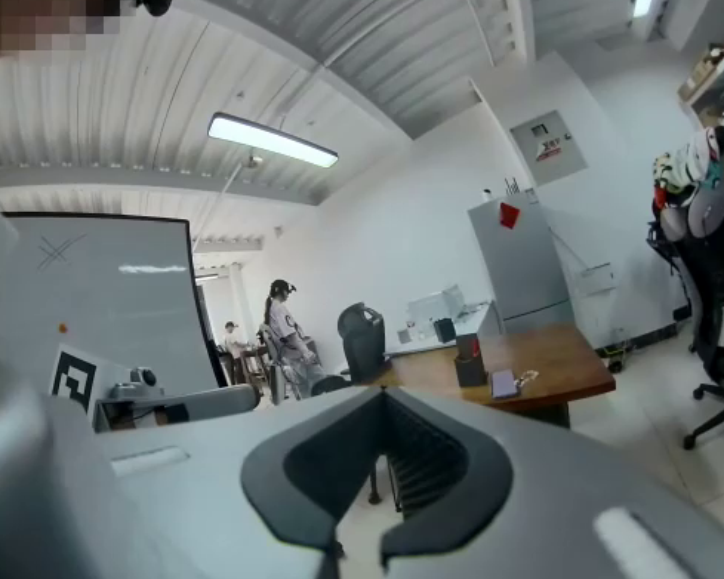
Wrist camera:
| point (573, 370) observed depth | 45 centimetres. |
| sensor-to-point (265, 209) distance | 314 centimetres. |
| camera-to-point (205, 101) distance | 128 centimetres. |
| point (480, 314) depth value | 151 centimetres. |
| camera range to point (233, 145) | 184 centimetres. |
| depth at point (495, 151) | 173 centimetres. |
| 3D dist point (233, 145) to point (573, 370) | 287 centimetres. |
